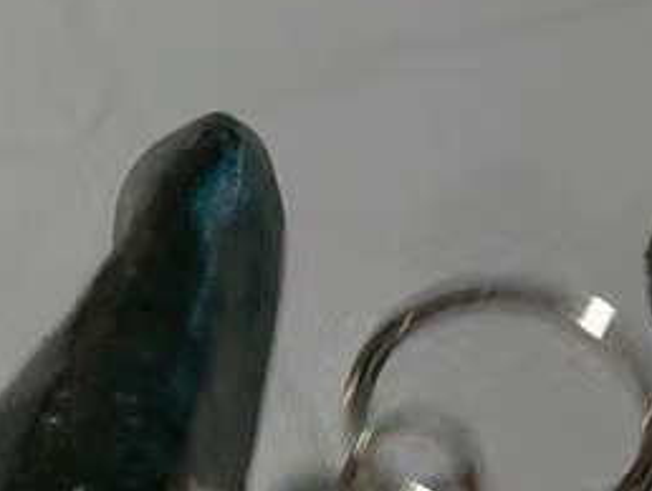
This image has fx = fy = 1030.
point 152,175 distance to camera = 100 mm
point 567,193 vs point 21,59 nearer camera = point 567,193
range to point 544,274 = 153 mm
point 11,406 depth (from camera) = 72 mm
